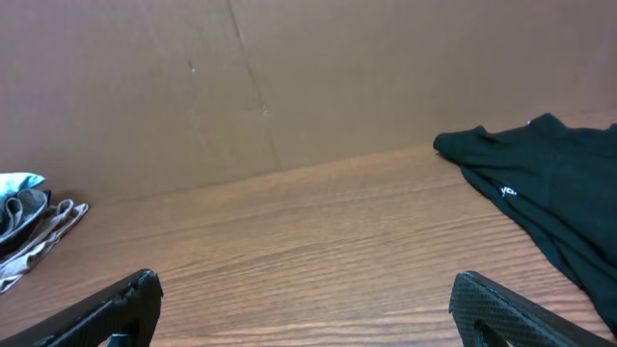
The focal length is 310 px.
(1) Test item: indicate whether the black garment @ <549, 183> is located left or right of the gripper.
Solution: Right.
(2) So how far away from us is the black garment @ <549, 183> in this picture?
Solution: 0.369 meters.
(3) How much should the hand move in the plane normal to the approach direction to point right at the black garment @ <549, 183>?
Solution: Right 0.290 meters / down 0.095 meters.
